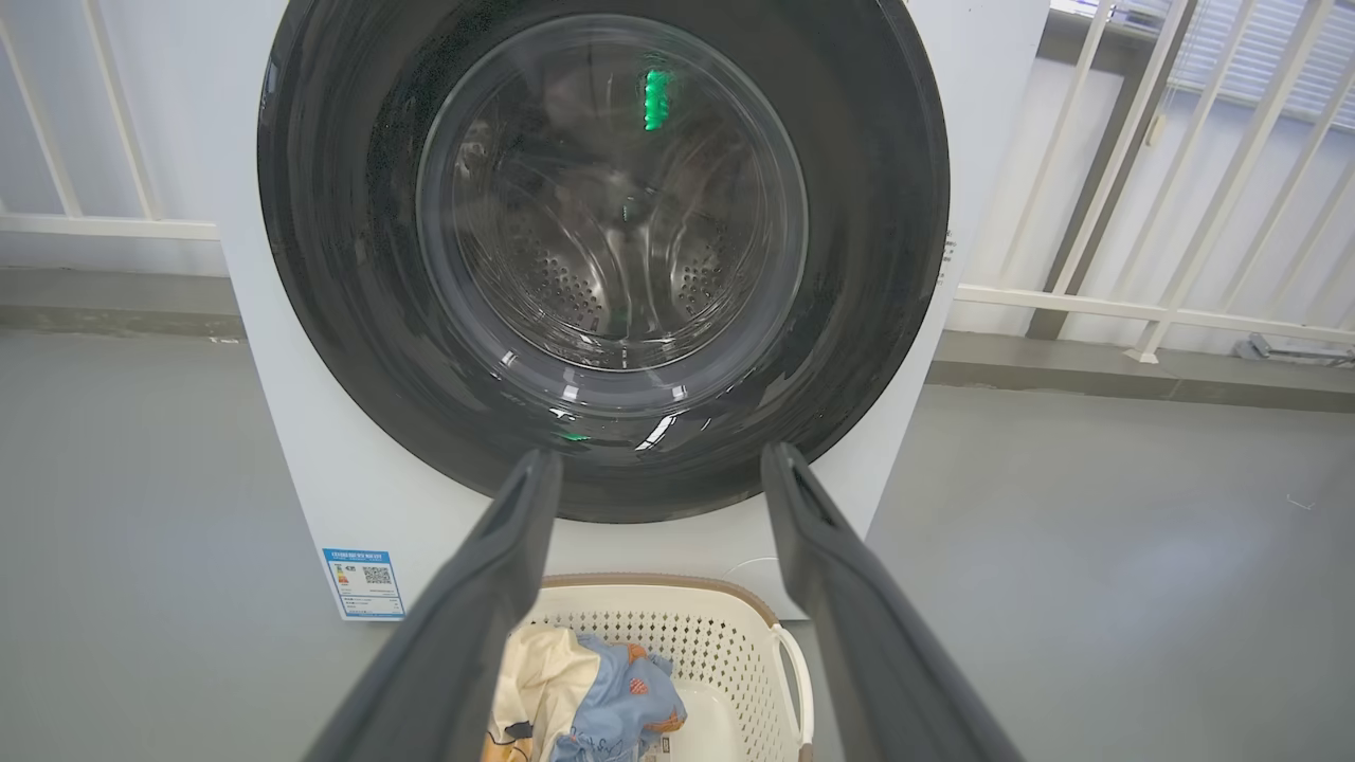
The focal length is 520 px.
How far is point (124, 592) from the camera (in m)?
0.57
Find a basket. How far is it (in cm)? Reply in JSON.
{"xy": [678, 624], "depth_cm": 53.4}
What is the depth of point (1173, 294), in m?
1.20
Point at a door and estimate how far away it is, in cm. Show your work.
Location: (879, 213)
Edge pixels: (275, 261), (940, 261)
Span in pixels = 940 − 275 = 665 px
True span ≈ 46.1 cm
Distance from the camera = focal length × true span ÷ span in pixels = 520 × 46.1 ÷ 665 = 36.0 cm
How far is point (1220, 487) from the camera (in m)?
0.94
